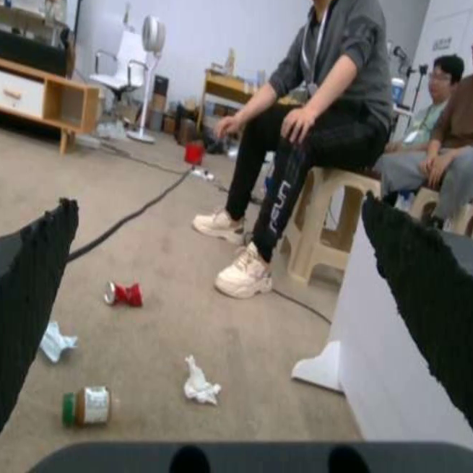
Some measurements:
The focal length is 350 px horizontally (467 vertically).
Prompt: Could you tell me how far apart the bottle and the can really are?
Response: 41.3 centimeters.

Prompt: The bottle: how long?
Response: 9.4 centimeters.

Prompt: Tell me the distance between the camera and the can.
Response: 107.2 centimeters.

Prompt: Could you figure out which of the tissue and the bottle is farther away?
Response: The tissue.

